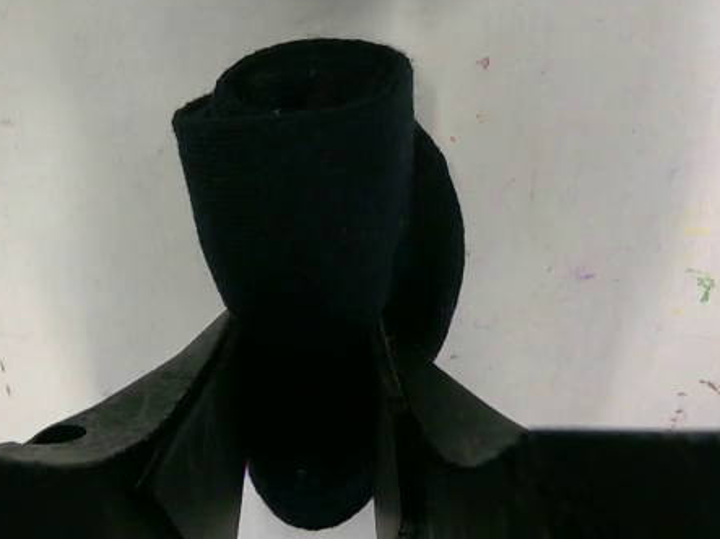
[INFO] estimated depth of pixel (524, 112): 140 millimeters
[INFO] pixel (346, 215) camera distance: 106 millimeters
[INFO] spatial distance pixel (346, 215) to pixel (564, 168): 64 millimeters
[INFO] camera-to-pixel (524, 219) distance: 151 millimeters
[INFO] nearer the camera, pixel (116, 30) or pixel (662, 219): pixel (116, 30)
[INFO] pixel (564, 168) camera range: 146 millimeters
